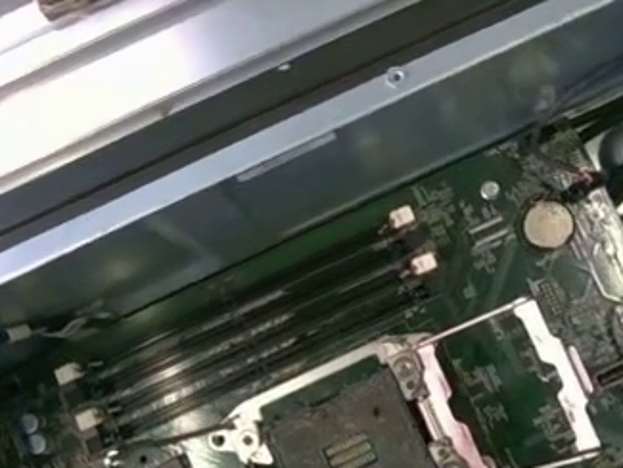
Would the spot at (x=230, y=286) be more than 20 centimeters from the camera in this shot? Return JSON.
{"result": true}

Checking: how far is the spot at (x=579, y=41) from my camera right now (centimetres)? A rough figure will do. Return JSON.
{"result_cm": 21}

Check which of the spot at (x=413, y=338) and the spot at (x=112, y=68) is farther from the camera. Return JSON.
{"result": "spot at (x=112, y=68)"}

